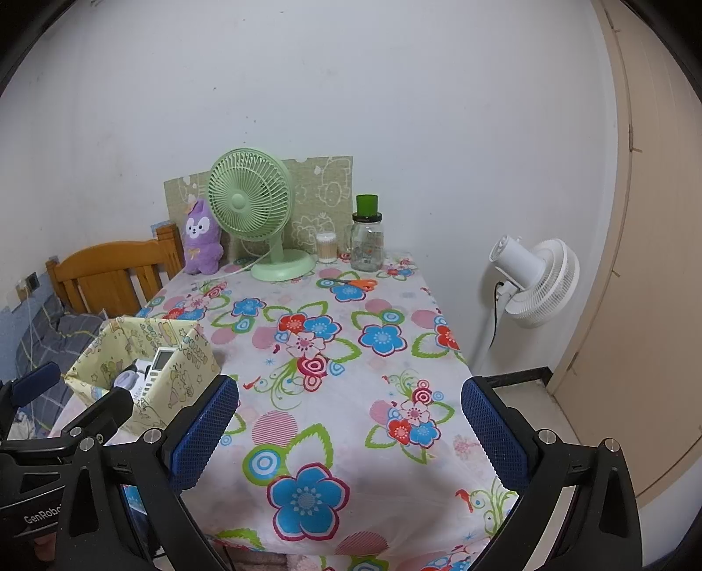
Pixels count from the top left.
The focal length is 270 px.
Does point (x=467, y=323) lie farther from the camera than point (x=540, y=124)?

Yes.

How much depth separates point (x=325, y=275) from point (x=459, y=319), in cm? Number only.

26.8

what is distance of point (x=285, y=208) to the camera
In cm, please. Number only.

52.9

